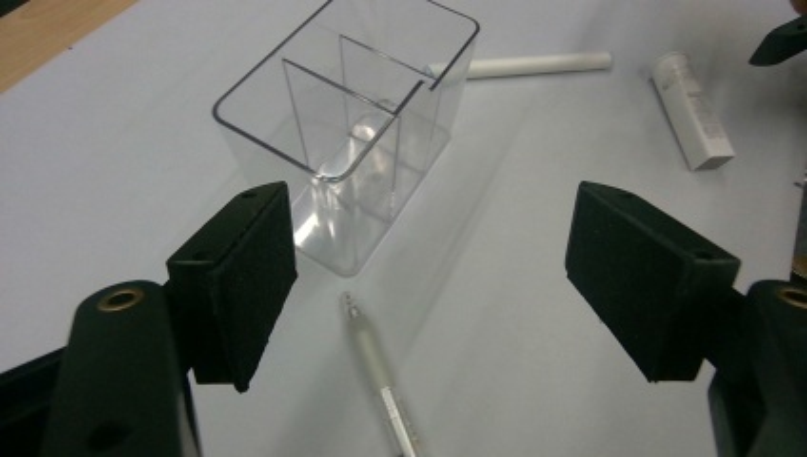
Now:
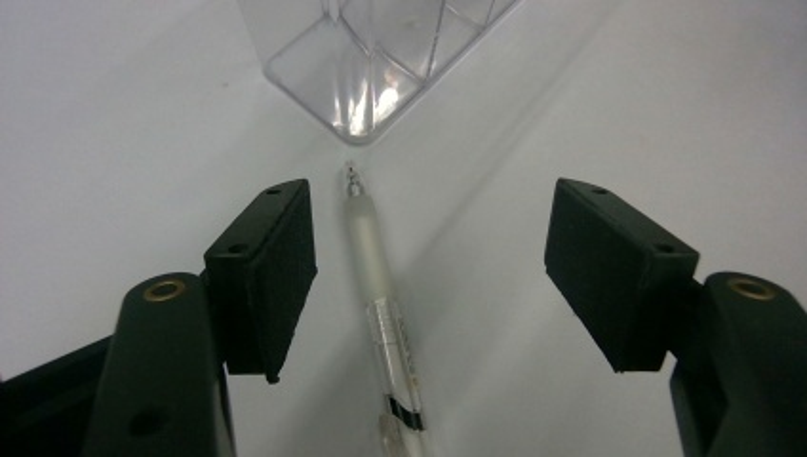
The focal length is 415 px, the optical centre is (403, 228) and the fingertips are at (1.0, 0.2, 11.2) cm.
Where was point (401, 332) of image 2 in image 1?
[402, 408]
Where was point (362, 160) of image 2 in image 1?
[354, 288]
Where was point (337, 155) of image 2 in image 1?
[336, 286]
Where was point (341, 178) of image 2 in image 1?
[342, 304]
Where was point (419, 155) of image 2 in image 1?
[393, 276]
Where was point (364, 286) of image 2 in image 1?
[371, 381]
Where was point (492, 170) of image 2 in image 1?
[446, 277]
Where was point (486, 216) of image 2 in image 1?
[448, 312]
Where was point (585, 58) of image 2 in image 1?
[497, 181]
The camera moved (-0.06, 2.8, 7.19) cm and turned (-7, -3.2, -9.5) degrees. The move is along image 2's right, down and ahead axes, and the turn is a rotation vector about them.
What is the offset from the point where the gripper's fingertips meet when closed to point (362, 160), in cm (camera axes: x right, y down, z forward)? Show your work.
Same point in image 1: (354, 288)
Lens distortion: small
Without the rotation = (354, 288) rotated by (7, 3.2, 9.5) degrees = (373, 230)
Disparity in y = 230 - 160 = 70 px
Pixels from centre = 230 - 228 = 2 px
Depth = (focal length * move down - pixels from centre * move ahead) / disparity = (415 * 2.8 - 2 * 7.19) / 70 = (1162 - 14.38) / 70 = 1147.62 / 70 = 16.4 cm
Right of the camera = (x - centre x) * depth / focal length = (362 - 403) * 16.4 / 415 = -1.6 cm
Down from the camera = (y - centre y) * depth / focal length = (160 - 228) * 16.4 / 415 = -2.7 cm
Offset = (right, down, depth) - fingertips = (-1.6, -2.7, 16.4) - (1.0, 0.2, 11.2) = (-2.6, -2.9, 5.2) cm
Between the fingers? no
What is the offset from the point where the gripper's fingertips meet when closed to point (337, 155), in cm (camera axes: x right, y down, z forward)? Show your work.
Same point in image 1: (336, 286)
Lens distortion: small
Without the rotation = (336, 286) rotated by (7, 3.2, 9.5) degrees = (356, 225)
Disparity in y = 225 - 155 = 70 px
Pixels from centre = 225 - 228 = -3 px
Depth = (focal length * move down - pixels from centre * move ahead) / disparity = (415 * 2.8 - (-3) * 7.19) / 70 = (1162 - (-21.57)) / 70 = 1183.57 / 70 = 16.9 cm
Right of the camera = (x - centre x) * depth / focal length = (337 - 403) * 16.9 / 415 = -2.7 cm
Down from the camera = (y - centre y) * depth / focal length = (155 - 228) * 16.9 / 415 = -3.0 cm
Offset = (right, down, depth) - fingertips = (-2.7, -3.0, 16.9) - (1.0, 0.2, 11.2) = (-3.7, -3.2, 5.7) cm
Between the fingers? no
